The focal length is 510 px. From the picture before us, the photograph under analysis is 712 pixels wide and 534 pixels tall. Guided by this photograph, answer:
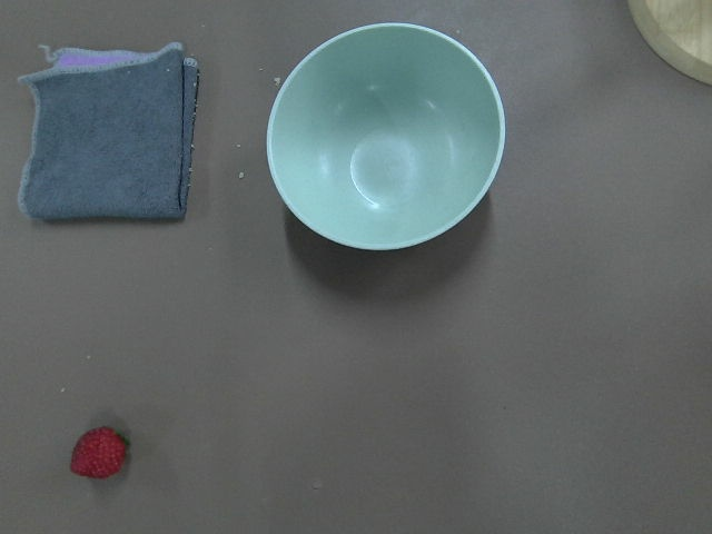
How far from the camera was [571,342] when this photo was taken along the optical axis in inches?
12.24

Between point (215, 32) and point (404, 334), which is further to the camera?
point (215, 32)

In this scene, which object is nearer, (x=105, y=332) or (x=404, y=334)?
(x=404, y=334)

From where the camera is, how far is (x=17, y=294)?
0.375 meters

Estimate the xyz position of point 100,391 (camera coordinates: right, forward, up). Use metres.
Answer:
(-0.176, 0.353, -0.086)

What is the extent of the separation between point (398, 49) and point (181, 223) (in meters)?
0.187

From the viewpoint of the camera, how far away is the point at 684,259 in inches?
12.12

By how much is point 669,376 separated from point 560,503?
0.098 m

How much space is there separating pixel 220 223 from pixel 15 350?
176mm

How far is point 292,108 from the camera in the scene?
0.310m

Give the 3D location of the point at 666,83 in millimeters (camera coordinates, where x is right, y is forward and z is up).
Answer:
(196, 325, 115)

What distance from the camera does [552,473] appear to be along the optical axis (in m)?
0.302

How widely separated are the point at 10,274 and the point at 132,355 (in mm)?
118

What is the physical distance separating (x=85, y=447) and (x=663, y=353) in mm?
356

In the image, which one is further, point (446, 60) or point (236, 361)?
point (236, 361)

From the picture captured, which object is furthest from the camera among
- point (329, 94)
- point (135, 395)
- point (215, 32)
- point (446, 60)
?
point (215, 32)

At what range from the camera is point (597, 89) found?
33.1 cm

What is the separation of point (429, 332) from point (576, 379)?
0.091 m

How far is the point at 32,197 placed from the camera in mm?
367

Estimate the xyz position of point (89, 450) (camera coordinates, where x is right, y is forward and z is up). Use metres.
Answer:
(-0.167, 0.320, -0.115)

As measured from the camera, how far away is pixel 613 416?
301mm

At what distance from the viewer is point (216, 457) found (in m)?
0.334

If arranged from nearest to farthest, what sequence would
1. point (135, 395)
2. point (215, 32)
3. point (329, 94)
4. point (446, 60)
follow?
point (446, 60), point (329, 94), point (135, 395), point (215, 32)
